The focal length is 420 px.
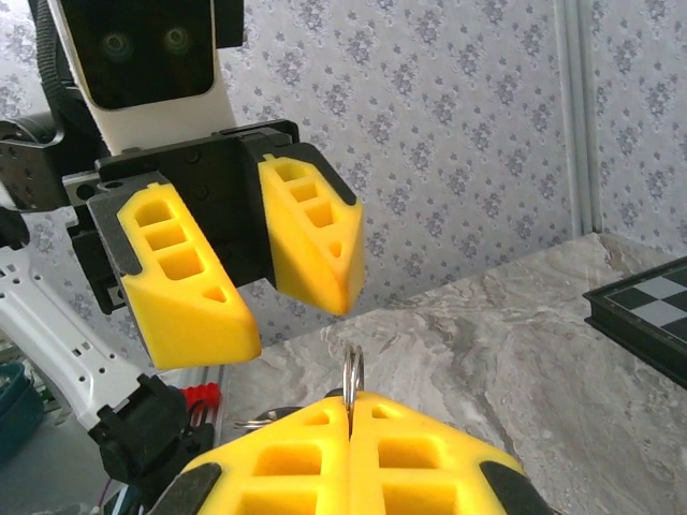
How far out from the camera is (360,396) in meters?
0.089

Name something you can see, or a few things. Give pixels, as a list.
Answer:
- keyring [351,371]

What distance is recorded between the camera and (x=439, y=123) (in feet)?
2.370

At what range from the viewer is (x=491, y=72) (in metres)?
0.709

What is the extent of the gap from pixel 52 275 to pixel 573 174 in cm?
93.9

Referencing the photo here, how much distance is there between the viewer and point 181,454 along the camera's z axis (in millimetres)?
459

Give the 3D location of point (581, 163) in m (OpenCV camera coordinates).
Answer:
(0.440, -0.176, 0.774)

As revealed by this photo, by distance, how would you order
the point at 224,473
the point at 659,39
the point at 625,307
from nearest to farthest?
1. the point at 224,473
2. the point at 625,307
3. the point at 659,39

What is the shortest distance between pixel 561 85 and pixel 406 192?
33.2cm

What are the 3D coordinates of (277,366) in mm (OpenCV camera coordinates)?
(-109, 175, 676)

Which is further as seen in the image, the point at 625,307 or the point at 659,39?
the point at 659,39

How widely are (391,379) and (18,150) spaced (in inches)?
18.69

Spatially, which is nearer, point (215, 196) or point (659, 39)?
point (215, 196)

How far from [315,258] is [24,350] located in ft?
1.344

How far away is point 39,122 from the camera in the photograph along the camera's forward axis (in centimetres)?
24.4

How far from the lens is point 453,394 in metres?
0.511

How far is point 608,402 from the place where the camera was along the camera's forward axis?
17.24 inches

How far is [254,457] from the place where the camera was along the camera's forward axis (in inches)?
2.66
